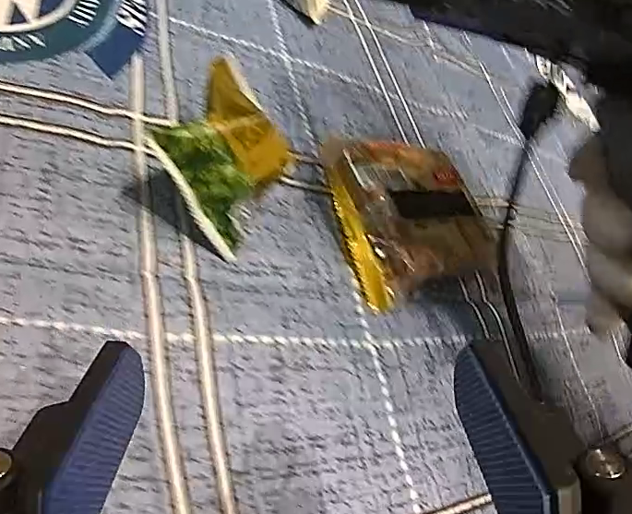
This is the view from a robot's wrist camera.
depth reading for pixel (x=147, y=165) - 19.2 centimetres
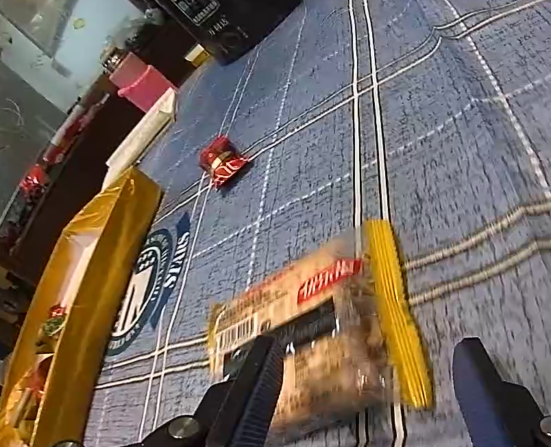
depth reading for pixel (x=504, y=187) - 14.2 centimetres
